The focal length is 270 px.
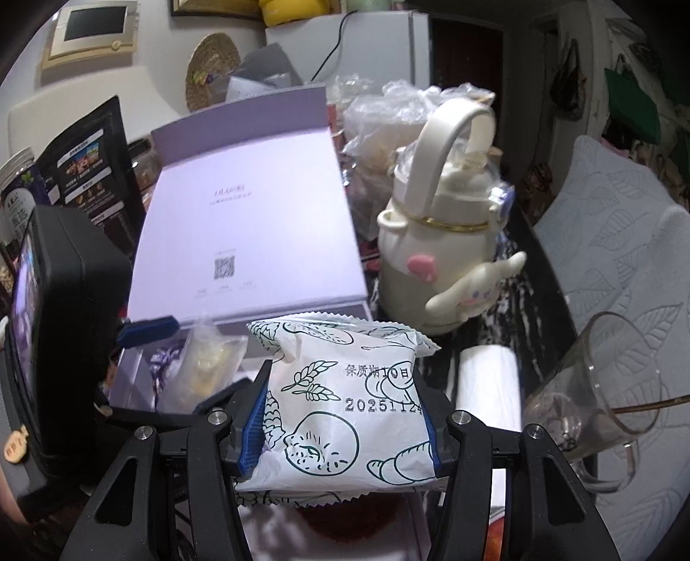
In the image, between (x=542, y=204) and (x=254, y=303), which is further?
(x=542, y=204)

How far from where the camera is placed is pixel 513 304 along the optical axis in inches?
10.12

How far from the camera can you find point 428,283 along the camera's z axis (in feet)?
0.572

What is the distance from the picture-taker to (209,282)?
203 mm

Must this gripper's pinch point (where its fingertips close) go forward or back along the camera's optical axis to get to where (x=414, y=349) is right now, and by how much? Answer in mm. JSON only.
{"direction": "back", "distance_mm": 20}

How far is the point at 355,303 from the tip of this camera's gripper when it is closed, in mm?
75

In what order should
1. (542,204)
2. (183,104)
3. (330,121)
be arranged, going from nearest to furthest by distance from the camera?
(330,121) < (183,104) < (542,204)

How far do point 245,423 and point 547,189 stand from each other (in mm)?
2316

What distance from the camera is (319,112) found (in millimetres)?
257

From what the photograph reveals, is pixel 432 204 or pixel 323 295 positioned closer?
pixel 432 204

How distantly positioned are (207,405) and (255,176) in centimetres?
21.7

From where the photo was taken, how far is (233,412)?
3.13 inches

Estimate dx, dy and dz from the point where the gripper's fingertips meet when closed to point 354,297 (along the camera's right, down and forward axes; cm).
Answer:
(1.0, -3.4, 6.9)

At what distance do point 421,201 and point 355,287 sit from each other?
0.082m

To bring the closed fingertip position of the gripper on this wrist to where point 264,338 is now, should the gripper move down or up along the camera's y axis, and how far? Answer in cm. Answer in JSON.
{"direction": "up", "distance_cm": 1.8}

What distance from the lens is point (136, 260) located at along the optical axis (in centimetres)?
21.3

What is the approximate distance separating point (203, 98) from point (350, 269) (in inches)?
19.49

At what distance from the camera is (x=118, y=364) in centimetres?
16.6

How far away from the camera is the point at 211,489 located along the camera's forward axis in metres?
0.046

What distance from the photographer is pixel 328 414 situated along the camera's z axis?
0.256ft

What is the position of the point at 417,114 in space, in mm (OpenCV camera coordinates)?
(79, -183, 216)

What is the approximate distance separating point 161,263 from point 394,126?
26.2 centimetres

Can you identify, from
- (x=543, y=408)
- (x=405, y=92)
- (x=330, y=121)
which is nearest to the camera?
(x=543, y=408)

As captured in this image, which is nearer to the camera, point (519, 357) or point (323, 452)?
point (323, 452)

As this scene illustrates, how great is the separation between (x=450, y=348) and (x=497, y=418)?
86mm

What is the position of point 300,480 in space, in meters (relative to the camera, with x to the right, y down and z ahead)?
(-0.012, 0.056, 0.066)

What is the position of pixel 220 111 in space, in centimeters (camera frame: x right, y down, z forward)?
(-13.8, -21.1, 23.1)
